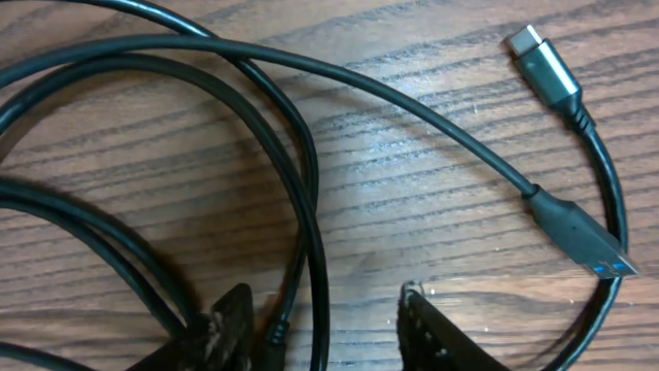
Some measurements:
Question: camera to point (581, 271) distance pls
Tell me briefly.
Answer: About 12.8cm.

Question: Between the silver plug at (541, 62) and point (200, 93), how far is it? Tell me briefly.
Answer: Approximately 11.8cm.

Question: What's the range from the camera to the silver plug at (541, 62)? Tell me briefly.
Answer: 11.4cm, roughly.

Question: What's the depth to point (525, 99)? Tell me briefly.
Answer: It's 12.2cm away.

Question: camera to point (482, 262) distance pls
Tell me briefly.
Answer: About 12.6cm.

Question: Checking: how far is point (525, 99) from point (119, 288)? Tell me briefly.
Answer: Around 16.3cm.

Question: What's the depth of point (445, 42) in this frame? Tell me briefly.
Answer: That's 11.9cm.

